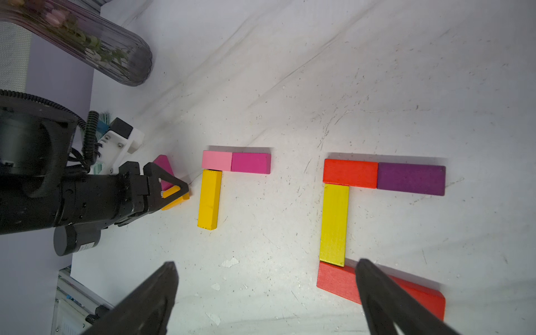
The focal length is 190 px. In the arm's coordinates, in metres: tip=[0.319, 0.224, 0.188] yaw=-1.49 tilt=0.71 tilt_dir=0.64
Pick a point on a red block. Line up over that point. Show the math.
Red block: pixel (351, 173)
Where the gripper would land: (319, 221)
Gap right in the image ≈ 0.041 m
Gap up in the image ≈ 0.056 m
Image right, in the arm's axes = (cos(yaw), sin(yaw)) = (cos(-1.49), sin(-1.49)) = (0.081, -0.997)
Image up, in the arm's axes = (-sin(yaw), cos(yaw)) = (0.997, 0.081)
Move = gap right * image right + gap up * image up = 0.041 * (0.081, -0.997) + 0.056 * (0.997, 0.081) = (0.059, -0.036) m
Target = tip + move = (0.319, 0.224) + (0.059, -0.036) = (0.378, 0.188) m
Length of the move = sqrt(0.059^2 + (-0.036)^2) = 0.069 m
Lined up before moving (within 0.02 m)? 0.069 >= 0.02, so no
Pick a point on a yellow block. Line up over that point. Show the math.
Yellow block: pixel (334, 225)
Where the gripper would land: (319, 221)
Gap right in the image ≈ 0.020 m
Gap up in the image ≈ -0.002 m
Image right, in the arm's axes = (cos(yaw), sin(yaw)) = (cos(-1.49), sin(-1.49)) = (0.081, -0.997)
Image up, in the arm's axes = (-sin(yaw), cos(yaw)) = (0.997, 0.081)
Move = gap right * image right + gap up * image up = 0.020 * (0.081, -0.997) + (-0.002) * (0.997, 0.081) = (0.000, -0.020) m
Target = tip + move = (0.319, 0.224) + (0.000, -0.020) = (0.319, 0.204) m
Length of the move = sqrt(0.000^2 + (-0.020)^2) = 0.02000 m
Lined up before moving (within 0.02 m)? 0.02000 >= 0.02, so no
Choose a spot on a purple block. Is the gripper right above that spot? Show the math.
Purple block: pixel (411, 179)
Where the gripper would land: (319, 221)
Gap right in the image ≈ 0.099 m
Gap up in the image ≈ 0.049 m
Image right, in the arm's axes = (cos(yaw), sin(yaw)) = (cos(-1.49), sin(-1.49)) = (0.081, -0.997)
Image up, in the arm's axes = (-sin(yaw), cos(yaw)) = (0.997, 0.081)
Move = gap right * image right + gap up * image up = 0.099 * (0.081, -0.997) + 0.049 * (0.997, 0.081) = (0.057, -0.095) m
Target = tip + move = (0.319, 0.224) + (0.057, -0.095) = (0.376, 0.129) m
Length of the move = sqrt(0.057^2 + (-0.095)^2) = 0.111 m
Lined up (within 0.02 m)? 0.111 >= 0.02, so no
